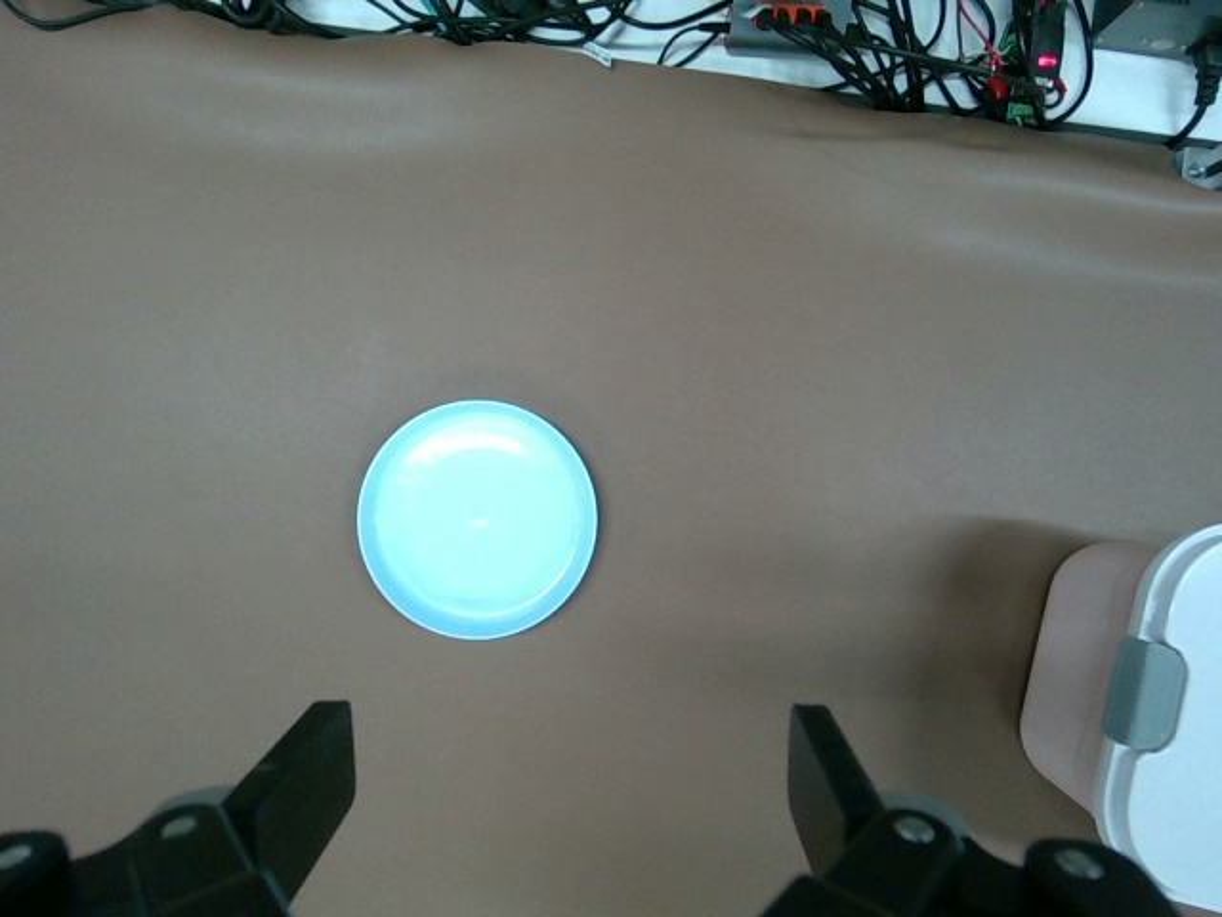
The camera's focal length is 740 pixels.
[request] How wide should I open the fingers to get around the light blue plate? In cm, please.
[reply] It measures about 18.8 centimeters.
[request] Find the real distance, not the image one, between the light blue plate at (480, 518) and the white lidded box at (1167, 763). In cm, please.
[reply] About 48.5 centimeters apart.
